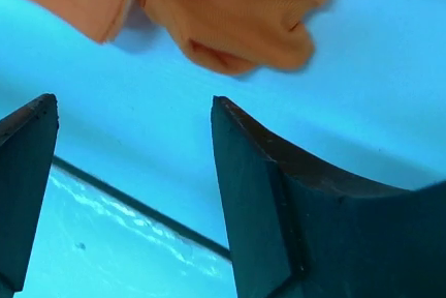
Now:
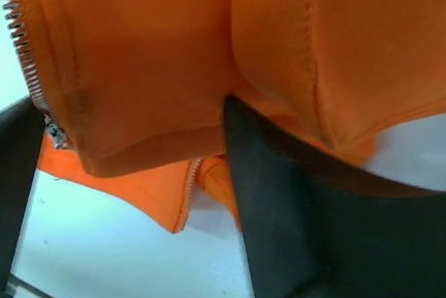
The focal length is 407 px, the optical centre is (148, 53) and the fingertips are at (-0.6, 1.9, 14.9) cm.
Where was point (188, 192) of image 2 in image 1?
[127, 4]
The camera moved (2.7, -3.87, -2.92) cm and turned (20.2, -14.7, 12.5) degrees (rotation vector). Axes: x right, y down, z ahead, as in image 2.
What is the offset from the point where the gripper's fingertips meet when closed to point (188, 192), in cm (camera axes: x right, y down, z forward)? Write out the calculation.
Match in image 1: (127, 4)
Lens distortion: small
Corrected for the turn = (127, 4) rotated by (-20.2, 14.7, -12.5) degrees = (239, 144)
Shift in x = 239 - 188 = 51 px
Pixels from centre = 239 - 148 = 91 px
Depth = (focal length · move right - pixels from centre · move ahead) / shift = (407 · 2.7 - 91 · (-2.92)) / 51 = (1098.9 - (-265.72)) / 51 = 1364.62 / 51 = 26.8 cm
Right of the camera = (x - centre x) · depth / focal length = (188 - 148) · 26.8 / 407 = 2.6 cm
Down from the camera = (y - centre y) · depth / focal length = (192 - 53) · 26.8 / 407 = 9.2 cm
Offset = (right, down, depth) - fingertips = (2.6, 9.2, 26.8) - (-0.6, 1.9, 14.9) = (3.2, 7.3, 11.9) cm
Is that point where the fingertips would close? no
